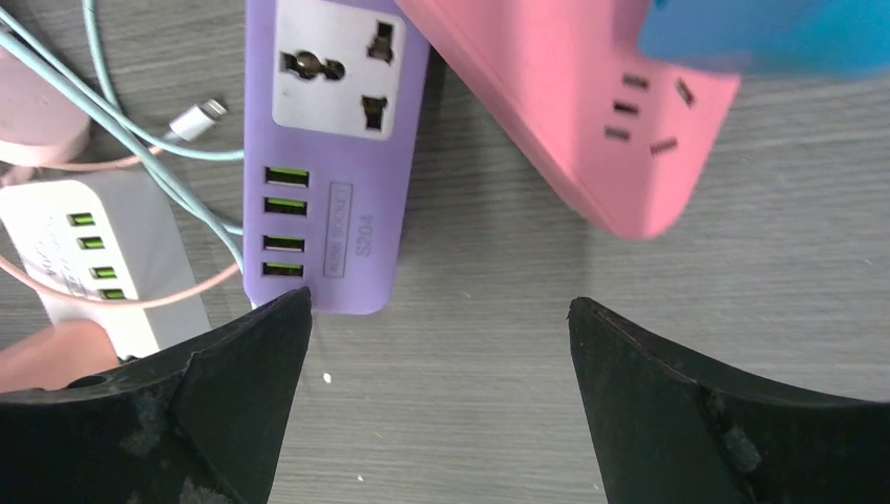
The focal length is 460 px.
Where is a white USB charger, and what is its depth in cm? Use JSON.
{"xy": [94, 247], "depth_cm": 17.4}
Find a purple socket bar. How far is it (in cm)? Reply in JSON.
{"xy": [337, 158], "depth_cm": 13.1}
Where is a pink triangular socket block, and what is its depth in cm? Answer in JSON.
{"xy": [568, 116], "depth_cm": 11.2}
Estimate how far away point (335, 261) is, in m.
0.14
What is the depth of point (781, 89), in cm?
14.0
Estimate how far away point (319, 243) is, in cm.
14.2
